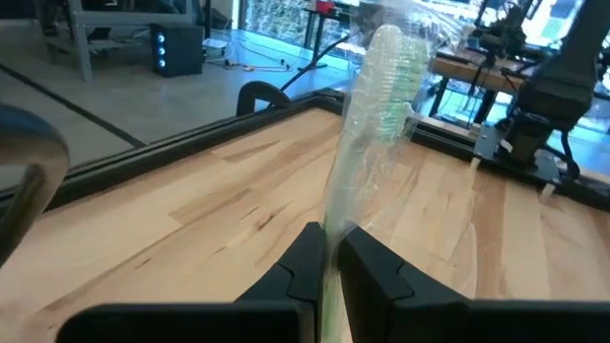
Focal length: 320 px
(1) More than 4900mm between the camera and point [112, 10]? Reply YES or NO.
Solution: NO.
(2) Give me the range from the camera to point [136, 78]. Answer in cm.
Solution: 323.1cm.
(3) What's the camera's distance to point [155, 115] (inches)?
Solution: 100.0in.
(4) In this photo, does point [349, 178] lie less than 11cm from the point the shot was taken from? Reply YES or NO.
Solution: YES.
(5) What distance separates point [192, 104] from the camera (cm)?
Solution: 285.4cm.
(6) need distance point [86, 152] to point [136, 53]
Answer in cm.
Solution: 248.2cm.
